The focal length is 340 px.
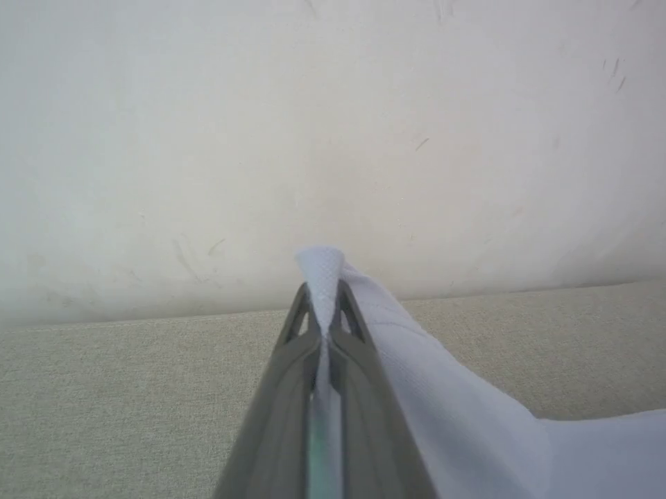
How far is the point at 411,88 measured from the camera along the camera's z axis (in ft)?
0.93

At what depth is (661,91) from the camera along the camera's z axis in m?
0.31

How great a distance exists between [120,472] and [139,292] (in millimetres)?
254

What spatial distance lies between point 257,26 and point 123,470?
31.1 centimetres

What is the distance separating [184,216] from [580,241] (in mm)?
511

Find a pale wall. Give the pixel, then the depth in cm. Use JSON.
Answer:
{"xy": [310, 104], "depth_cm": 28.7}

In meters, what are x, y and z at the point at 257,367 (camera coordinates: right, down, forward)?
(-0.062, 0.096, 0.281)

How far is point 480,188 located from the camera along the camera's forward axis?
14.74 inches

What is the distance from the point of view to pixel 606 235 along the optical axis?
0.46 metres

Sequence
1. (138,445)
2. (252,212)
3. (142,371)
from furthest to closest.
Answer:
1. (252,212)
2. (142,371)
3. (138,445)

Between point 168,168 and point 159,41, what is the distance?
0.12 meters

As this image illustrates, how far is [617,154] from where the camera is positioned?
0.35 meters

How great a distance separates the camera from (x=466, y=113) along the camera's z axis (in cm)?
30.5

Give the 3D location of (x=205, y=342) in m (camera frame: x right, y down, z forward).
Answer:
(-0.110, 0.080, 0.294)

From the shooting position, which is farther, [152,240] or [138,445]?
[152,240]

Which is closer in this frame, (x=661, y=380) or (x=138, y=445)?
(x=138, y=445)

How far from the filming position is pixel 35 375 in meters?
0.26

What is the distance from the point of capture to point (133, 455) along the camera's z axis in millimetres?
222
